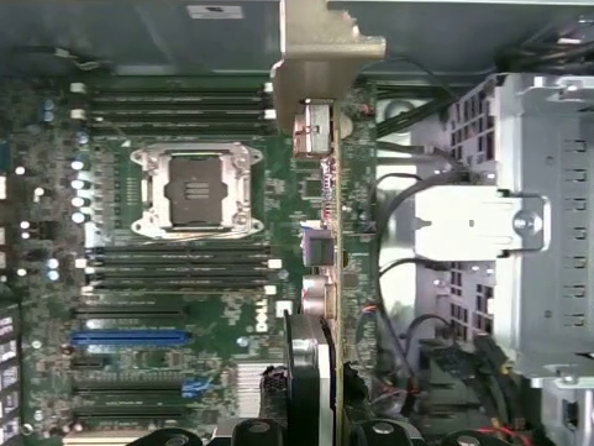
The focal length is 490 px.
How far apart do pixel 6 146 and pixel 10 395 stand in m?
0.195

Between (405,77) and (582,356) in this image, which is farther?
(405,77)

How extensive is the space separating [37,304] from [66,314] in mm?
24

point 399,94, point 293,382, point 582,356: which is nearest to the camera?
point 293,382

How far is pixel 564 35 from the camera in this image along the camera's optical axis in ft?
1.015

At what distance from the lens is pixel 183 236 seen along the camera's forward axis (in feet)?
1.263

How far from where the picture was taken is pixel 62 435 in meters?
0.379

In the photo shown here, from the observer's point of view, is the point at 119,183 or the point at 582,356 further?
the point at 119,183

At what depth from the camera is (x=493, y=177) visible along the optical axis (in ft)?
1.064

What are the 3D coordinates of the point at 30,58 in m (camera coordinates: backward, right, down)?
(-0.345, -0.189, -0.116)

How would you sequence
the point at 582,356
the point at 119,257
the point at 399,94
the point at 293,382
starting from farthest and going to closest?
the point at 399,94 → the point at 119,257 → the point at 582,356 → the point at 293,382

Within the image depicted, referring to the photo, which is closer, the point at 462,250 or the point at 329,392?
the point at 329,392

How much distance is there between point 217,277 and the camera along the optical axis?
0.386 metres

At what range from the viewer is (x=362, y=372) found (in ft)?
1.284

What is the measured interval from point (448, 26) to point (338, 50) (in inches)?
7.95

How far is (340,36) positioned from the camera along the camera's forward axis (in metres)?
0.117

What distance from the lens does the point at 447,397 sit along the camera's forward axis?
32.2 cm

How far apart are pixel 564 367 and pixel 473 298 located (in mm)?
82

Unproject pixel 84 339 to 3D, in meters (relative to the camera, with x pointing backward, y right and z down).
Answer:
(-0.381, -0.170, 0.093)

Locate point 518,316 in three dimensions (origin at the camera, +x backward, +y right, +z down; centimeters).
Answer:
(-31.6, 14.4, 6.1)

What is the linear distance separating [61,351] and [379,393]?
25.9cm

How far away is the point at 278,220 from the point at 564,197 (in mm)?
203

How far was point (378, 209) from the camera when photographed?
39.8cm
